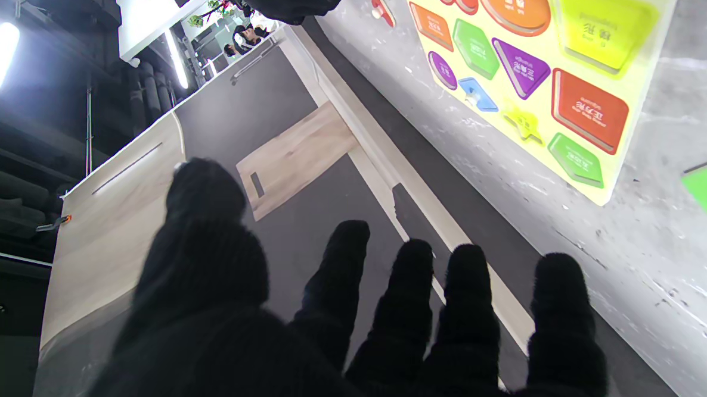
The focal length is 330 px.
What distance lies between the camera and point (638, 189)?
0.202 metres

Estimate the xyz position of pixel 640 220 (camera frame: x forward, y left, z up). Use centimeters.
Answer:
(22.0, -19.4, -1.5)

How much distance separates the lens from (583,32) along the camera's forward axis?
0.162 m

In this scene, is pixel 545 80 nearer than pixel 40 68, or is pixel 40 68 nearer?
pixel 545 80

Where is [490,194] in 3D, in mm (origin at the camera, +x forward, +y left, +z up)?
(442, -186, 5)

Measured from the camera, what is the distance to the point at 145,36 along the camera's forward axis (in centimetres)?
306.8

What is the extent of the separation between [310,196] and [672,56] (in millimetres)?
650

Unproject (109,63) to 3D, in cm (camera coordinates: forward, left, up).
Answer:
(309.3, 237.3, 131.3)

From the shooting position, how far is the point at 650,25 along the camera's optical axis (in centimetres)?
13.2

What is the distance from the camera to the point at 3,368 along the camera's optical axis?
177.7 cm

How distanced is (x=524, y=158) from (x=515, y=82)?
8.9cm

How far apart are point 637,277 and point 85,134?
3622mm

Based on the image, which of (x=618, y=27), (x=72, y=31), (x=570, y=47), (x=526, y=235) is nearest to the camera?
(x=618, y=27)

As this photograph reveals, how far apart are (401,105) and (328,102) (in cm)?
36.1

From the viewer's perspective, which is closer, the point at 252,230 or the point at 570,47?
the point at 570,47

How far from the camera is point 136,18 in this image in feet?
10.440

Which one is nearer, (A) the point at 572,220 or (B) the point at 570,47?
(B) the point at 570,47

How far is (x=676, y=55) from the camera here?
0.429ft

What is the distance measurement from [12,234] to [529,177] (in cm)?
324.1

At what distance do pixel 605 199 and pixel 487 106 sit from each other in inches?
4.74

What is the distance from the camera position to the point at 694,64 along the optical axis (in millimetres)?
127

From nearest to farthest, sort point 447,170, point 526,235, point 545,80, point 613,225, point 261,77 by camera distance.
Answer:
point 545,80, point 613,225, point 526,235, point 447,170, point 261,77

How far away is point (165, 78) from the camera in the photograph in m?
3.530
